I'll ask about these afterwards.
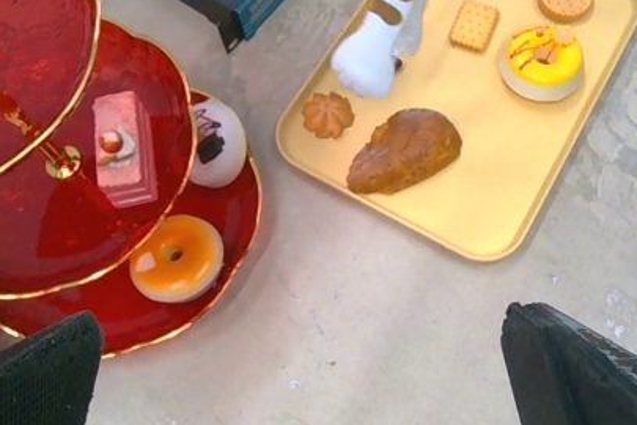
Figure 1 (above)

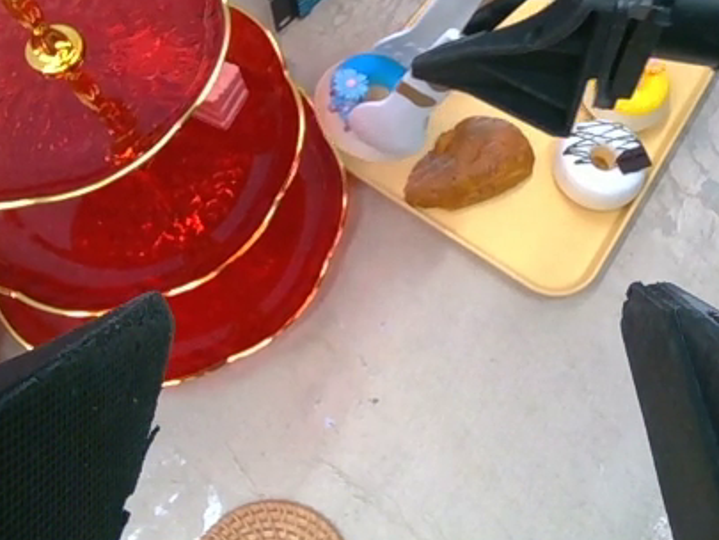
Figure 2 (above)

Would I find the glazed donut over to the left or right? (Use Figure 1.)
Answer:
Left
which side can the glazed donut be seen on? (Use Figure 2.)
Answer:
Right
